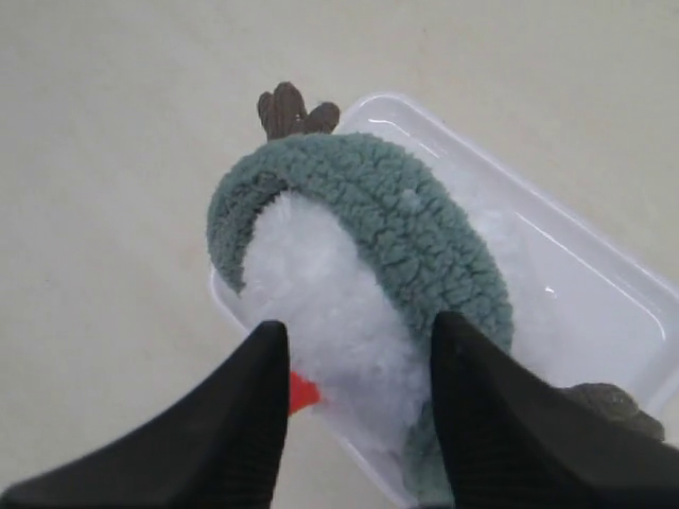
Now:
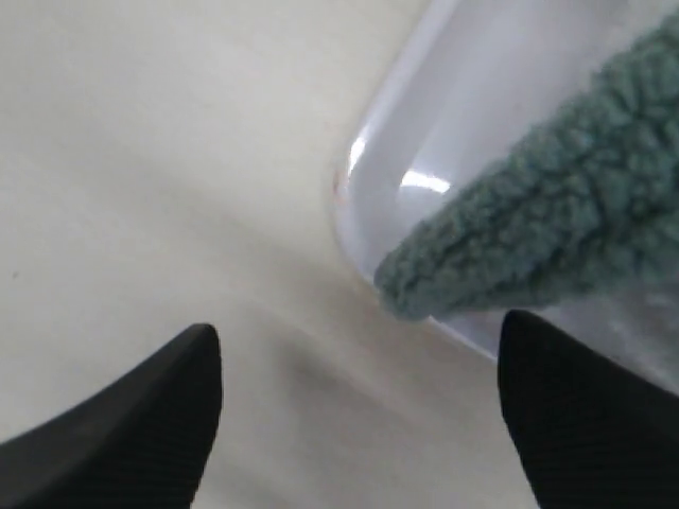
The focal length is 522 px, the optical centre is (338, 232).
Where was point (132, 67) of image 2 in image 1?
[128, 194]
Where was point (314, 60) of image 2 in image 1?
[195, 206]
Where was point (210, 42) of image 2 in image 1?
[160, 191]
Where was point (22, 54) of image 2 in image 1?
[91, 180]
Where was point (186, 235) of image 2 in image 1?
[124, 266]
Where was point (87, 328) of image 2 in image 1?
[72, 296]
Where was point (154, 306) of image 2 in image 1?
[101, 293]
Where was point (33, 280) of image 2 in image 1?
[60, 271]
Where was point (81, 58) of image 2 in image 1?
[111, 186]
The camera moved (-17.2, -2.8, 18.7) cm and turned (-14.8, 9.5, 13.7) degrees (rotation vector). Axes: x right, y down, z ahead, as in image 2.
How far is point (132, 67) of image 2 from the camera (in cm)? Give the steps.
In image 1: (128, 194)
Lens distortion: small
With the camera's turn undone = (128, 194) rotated by (14.8, -9.5, -13.7) degrees = (-13, 114)
Shift in x = -13 - 132 = -145 px
Pixels from centre = -13 - 338 = -351 px
Depth = (focal length × move right - pixels from centre × move ahead) / shift = (522 × (-17.2) - (-351) × 18.7) / (-145) = (-8978.4 - (-6563.7)) / (-145) = -2414.7 / (-145) = 16.7 cm
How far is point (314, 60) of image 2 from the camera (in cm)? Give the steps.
In image 1: (195, 206)
Lens distortion: small
With the camera's turn undone = (195, 206) rotated by (14.8, -9.5, -13.7) degrees = (69, 111)
Shift in x = 69 - 314 = -245 px
Pixels from centre = 69 - 338 = -269 px
Depth = (focal length × move right - pixels from centre × move ahead) / shift = (522 × (-17.2) - (-269) × 18.7) / (-245) = (-8978.4 - (-5030.3)) / (-245) = -3948.1 / (-245) = 16.1 cm
